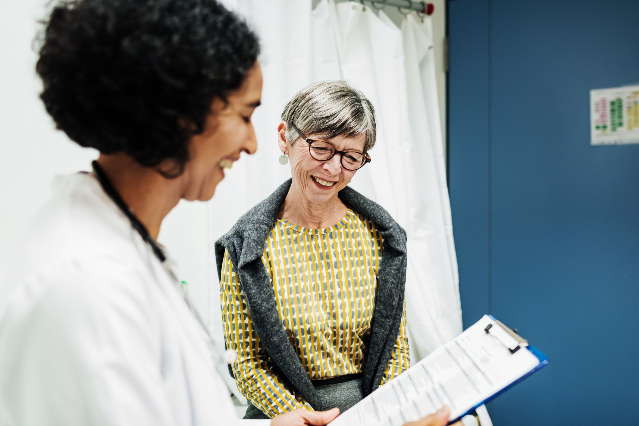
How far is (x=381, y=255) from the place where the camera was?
1201 millimetres

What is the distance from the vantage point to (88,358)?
39 centimetres

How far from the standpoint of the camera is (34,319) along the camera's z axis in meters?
0.40

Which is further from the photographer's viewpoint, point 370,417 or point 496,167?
point 496,167

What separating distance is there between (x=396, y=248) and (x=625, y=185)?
1236mm

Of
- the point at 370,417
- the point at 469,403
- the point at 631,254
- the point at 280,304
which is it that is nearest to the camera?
the point at 469,403

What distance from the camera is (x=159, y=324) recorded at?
0.47 m

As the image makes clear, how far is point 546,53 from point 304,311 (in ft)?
5.18

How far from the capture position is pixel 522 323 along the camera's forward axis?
194cm

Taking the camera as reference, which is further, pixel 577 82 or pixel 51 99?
pixel 577 82

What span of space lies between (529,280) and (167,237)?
156cm

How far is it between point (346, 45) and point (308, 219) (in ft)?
2.84

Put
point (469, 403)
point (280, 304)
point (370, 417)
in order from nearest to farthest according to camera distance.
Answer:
1. point (469, 403)
2. point (370, 417)
3. point (280, 304)

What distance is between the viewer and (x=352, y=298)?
1132 millimetres

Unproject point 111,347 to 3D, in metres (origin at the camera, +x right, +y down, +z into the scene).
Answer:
(-0.19, 0.13, 0.40)

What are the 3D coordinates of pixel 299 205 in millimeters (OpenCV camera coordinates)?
(-54, -20, 1155)

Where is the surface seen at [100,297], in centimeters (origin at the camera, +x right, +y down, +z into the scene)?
(-21, 8, 40)

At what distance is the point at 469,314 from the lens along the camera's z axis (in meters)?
2.06

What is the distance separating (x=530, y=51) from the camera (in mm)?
1859

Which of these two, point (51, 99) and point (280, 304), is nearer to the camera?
point (51, 99)

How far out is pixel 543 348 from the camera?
74.4 inches

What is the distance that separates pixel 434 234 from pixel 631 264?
0.80m

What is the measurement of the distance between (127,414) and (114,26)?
0.39m
